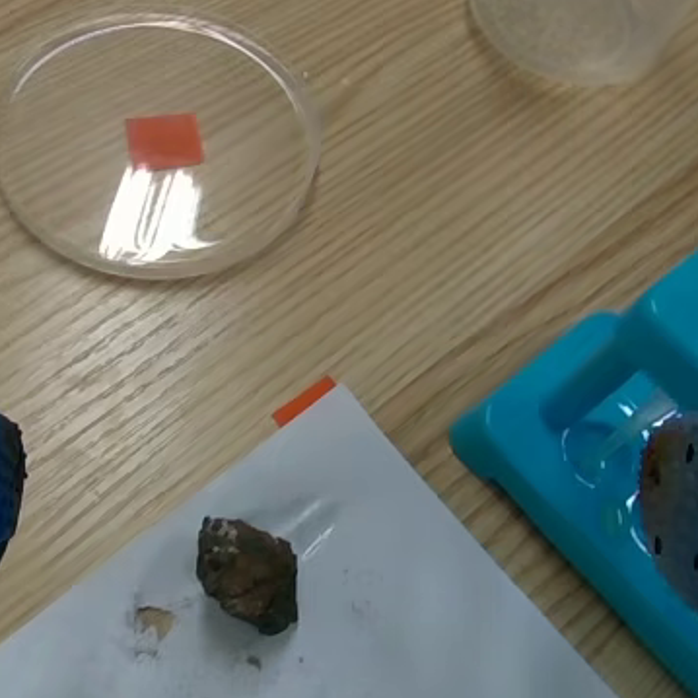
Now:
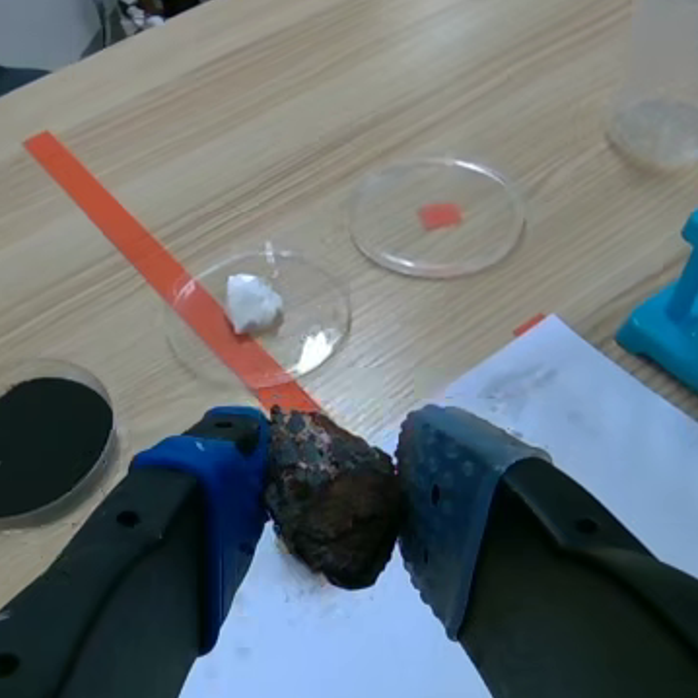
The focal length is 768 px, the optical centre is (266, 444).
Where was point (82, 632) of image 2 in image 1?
on the gripper
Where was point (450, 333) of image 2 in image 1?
[155, 412]
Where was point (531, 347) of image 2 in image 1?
[302, 451]
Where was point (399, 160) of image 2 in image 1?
[107, 11]
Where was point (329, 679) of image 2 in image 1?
out of view
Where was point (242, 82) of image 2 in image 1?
out of view
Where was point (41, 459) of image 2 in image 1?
out of view
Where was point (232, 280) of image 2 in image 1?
out of view
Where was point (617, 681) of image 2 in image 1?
on the gripper
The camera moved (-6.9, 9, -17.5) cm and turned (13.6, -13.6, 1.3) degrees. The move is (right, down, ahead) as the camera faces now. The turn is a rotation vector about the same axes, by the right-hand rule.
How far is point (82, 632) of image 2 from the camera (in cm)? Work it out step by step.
In image 1: it moves with the camera, so can't triangulate
Depth ≈ 7.9 cm
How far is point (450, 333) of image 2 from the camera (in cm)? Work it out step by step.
In image 1: (155, 412)
Lens distortion: small
Corrected for the turn = (155, 412) rotated by (-13.6, 13.6, -1.3) degrees = (340, 597)
Disparity in y = 597 - 333 = 264 px
Pixels from centre = 597 - 444 = 153 px
Depth = (focal length × move down - pixels from centre × move ahead) / disparity = (768 × 9 - 153 × (-17.5)) / 264 = (6912 - (-2677.5)) / 264 = 9589.5 / 264 = 36.3 cm
